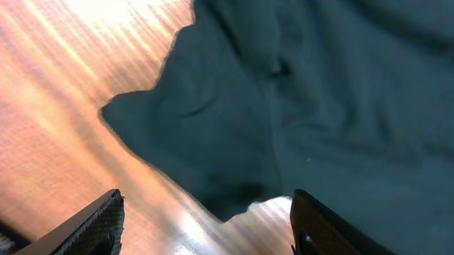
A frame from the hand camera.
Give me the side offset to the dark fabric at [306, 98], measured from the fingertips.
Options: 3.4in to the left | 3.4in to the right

3.4in to the right

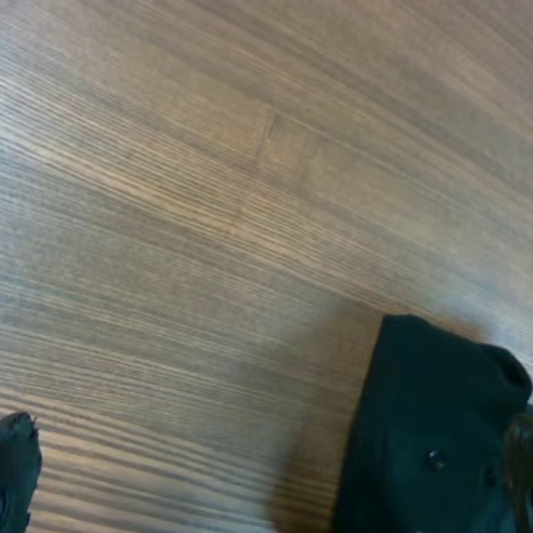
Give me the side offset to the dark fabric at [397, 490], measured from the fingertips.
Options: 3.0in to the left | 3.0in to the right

3.0in to the right

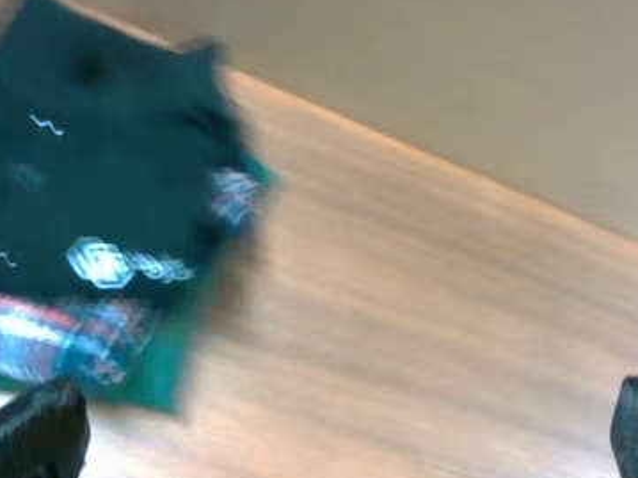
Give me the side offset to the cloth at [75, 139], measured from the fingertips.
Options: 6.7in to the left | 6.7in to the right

6.7in to the left

